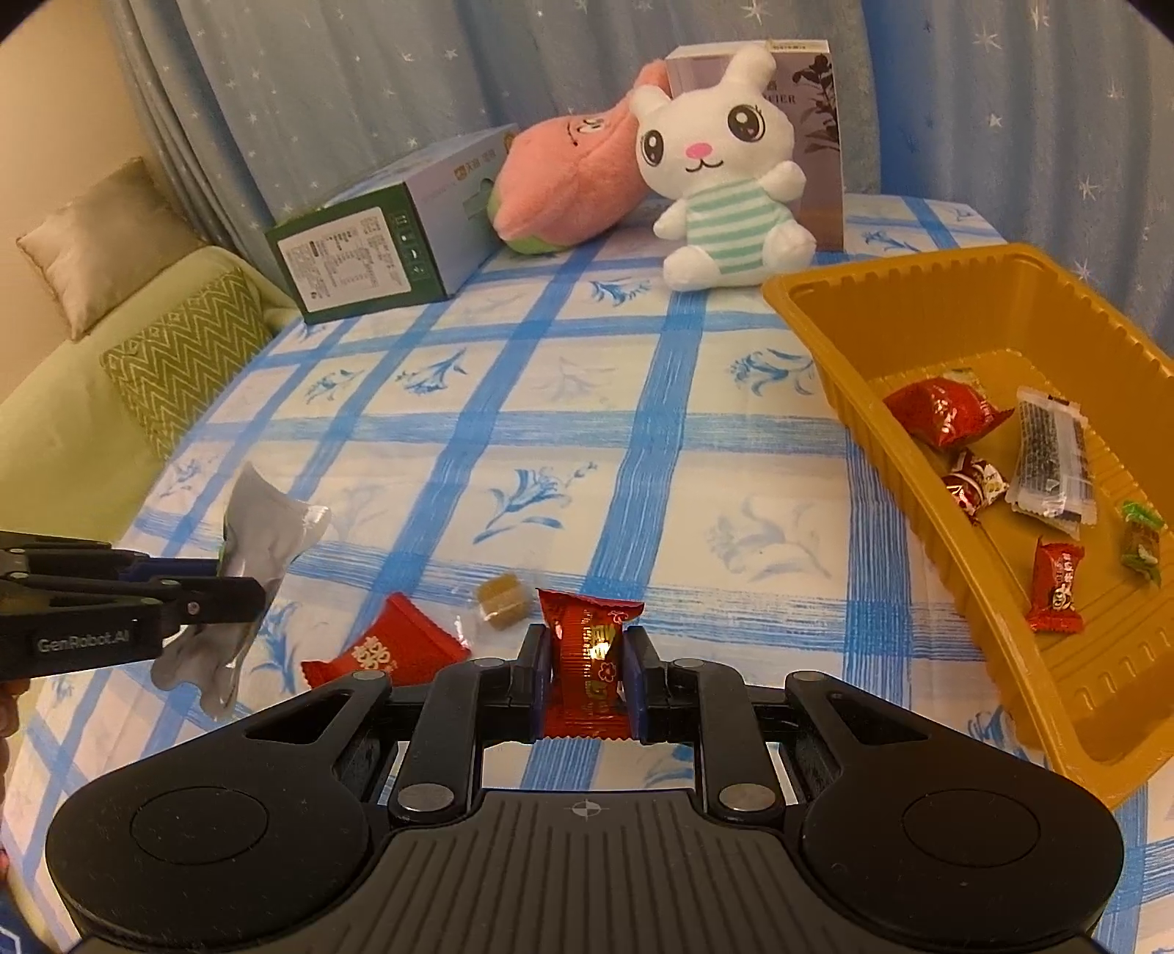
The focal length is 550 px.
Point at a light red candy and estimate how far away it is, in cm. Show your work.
Position in the image: (589, 665)
Endpoints: (588, 738), (591, 597)
Apparent size = √((591 - 588)² + (738 - 597)²) = 141 px
Actual size ≈ 3.8 cm
Depth = focal length · actual size / apparent size = 550 · 3.8 / 141 = 14.8 cm
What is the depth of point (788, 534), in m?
0.240
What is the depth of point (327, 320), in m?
0.538
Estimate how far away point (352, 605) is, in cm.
27.1
